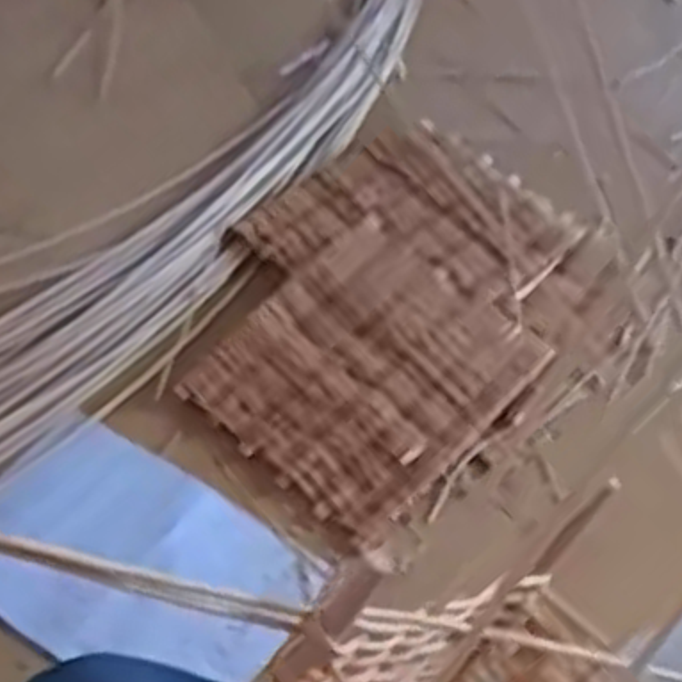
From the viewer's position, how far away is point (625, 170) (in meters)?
1.50

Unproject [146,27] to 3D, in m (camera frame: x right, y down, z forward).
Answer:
(-0.253, -0.405, 1.637)

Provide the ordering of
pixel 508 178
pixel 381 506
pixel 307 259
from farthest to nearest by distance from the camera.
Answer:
1. pixel 508 178
2. pixel 307 259
3. pixel 381 506

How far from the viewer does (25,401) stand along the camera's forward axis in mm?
1200

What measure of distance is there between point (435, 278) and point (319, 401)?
0.661 ft

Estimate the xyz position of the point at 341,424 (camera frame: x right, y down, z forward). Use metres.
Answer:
(0.000, 0.082, 1.212)

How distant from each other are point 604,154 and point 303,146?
35.9 centimetres

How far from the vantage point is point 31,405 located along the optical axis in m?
1.20

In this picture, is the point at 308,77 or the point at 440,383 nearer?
the point at 440,383

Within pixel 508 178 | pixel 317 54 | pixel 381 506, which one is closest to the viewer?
pixel 381 506

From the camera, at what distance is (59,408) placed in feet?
3.95

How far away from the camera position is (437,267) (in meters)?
1.34

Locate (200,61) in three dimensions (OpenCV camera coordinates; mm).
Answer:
(-187, -367, 1667)

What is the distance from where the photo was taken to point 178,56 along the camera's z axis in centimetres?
164.9

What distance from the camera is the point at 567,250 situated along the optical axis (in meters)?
1.40

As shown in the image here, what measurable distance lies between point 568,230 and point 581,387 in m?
0.21

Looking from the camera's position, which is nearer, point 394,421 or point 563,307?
point 394,421

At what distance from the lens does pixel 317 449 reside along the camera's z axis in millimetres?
1204

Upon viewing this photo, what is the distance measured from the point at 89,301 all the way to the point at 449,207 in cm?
41.2

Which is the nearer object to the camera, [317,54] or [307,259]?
[307,259]

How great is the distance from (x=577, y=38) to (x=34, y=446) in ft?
3.03

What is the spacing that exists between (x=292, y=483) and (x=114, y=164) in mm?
590

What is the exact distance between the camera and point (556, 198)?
56.87 inches
